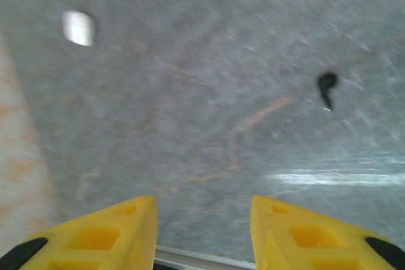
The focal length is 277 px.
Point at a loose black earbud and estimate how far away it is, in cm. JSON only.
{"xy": [325, 87], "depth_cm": 24.0}
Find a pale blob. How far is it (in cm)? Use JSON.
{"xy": [79, 28], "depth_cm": 39.1}
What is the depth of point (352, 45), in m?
0.221
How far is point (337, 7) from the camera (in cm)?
22.0
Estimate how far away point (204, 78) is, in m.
0.311
